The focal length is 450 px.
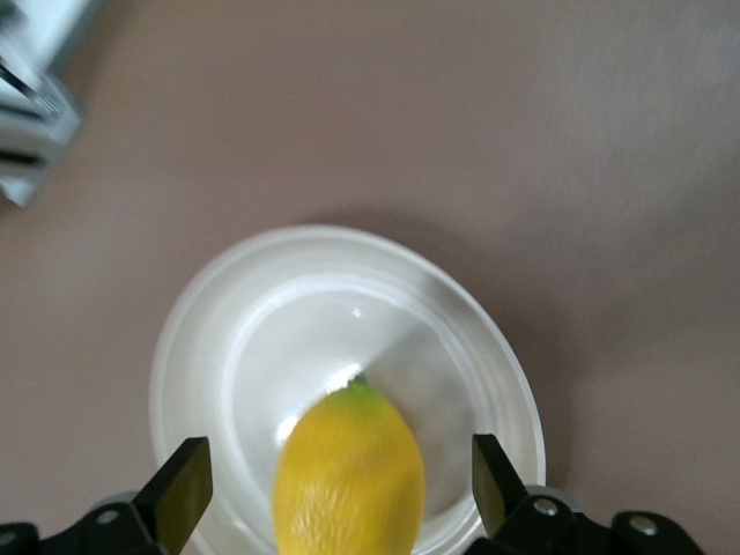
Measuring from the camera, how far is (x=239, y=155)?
9.08 inches

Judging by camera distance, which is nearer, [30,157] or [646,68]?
[646,68]

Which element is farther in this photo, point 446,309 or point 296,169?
point 296,169

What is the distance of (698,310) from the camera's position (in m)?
0.17

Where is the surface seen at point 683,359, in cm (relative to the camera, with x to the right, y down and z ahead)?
(12.1, 3.1, 17.2)

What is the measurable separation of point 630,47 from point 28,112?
0.31 metres

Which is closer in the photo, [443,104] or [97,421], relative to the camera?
[443,104]

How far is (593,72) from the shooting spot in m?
0.17

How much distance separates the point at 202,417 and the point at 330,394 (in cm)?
8.3

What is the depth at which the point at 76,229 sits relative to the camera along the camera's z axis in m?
0.27

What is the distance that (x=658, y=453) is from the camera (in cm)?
17.7

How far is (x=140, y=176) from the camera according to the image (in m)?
0.25

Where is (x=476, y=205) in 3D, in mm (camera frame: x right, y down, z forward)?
(45, -32, 193)

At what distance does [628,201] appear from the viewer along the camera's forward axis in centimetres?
17.4

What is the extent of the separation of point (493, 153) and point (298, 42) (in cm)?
10.9

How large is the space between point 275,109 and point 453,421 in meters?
0.17

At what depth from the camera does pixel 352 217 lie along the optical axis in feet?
0.69
